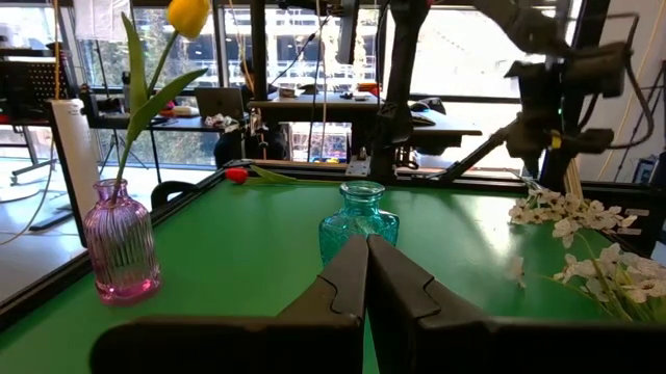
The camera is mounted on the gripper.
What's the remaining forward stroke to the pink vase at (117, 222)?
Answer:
21.2 centimetres
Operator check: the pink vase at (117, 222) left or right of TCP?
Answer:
Left
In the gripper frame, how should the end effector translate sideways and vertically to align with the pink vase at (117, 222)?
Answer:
23.4 centimetres to the left and 9.2 centimetres down
